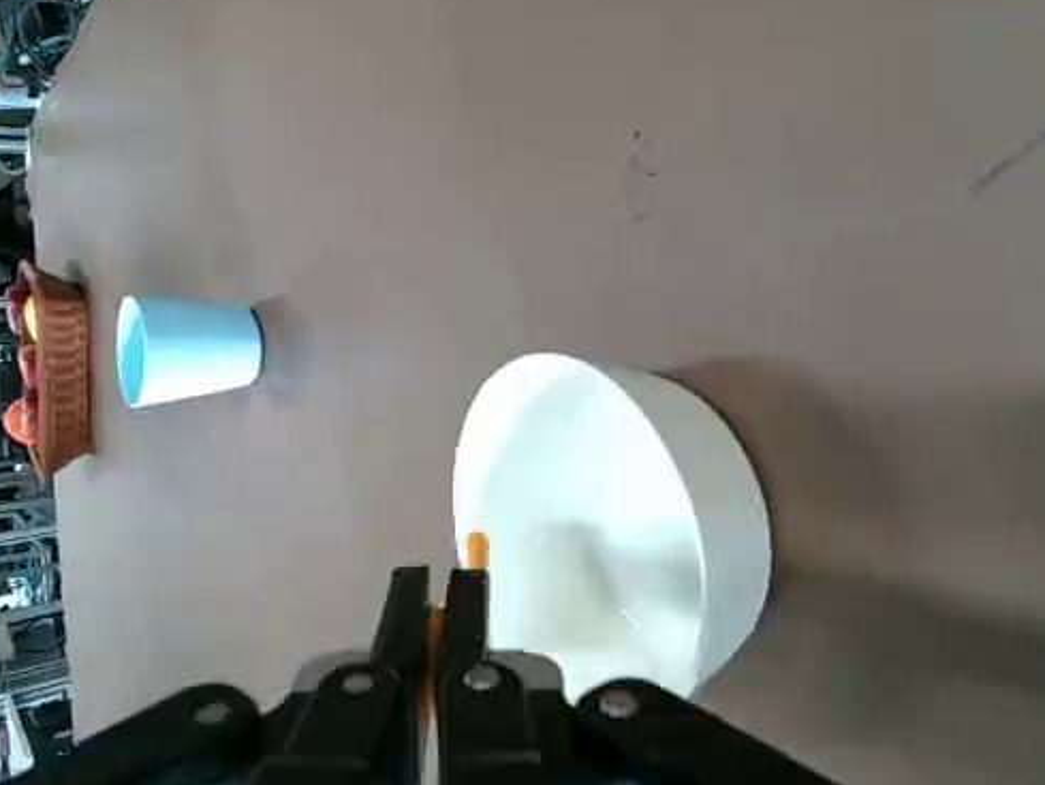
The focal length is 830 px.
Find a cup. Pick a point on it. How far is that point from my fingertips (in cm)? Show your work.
Where the fingertips would meet: at (446, 603), depth ≈ 15.6 cm
Cup: at (178, 347), depth ≈ 54.0 cm
Forward = object depth - fingertip depth = 54.0 - 15.6 = 38.4 cm
Right of the fingertips ≈ -19.6 cm
Down from the fingertips ≈ -3.2 cm
Total distance = √(forward² + right² + down²) = √(38.4² + (-19.6)² + (-3.2)²) = 43.2 cm
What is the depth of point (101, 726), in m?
1.196
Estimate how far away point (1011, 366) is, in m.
0.193
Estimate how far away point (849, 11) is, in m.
0.221
